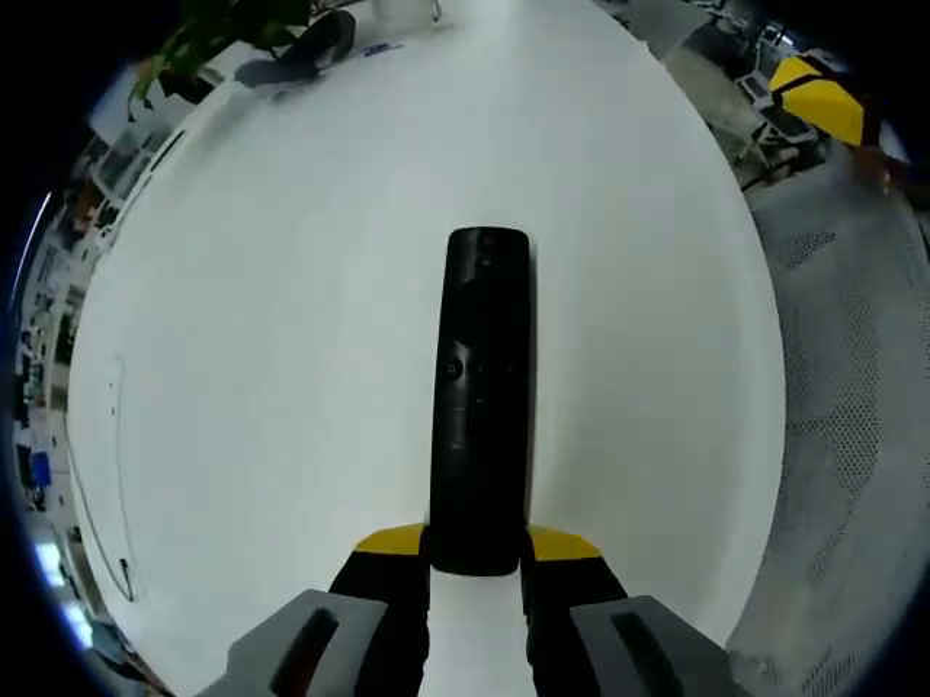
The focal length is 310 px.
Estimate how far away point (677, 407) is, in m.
0.127
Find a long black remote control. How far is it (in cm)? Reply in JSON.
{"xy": [475, 529], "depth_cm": 10.3}
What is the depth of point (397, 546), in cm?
8.5
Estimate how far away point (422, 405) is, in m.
0.134
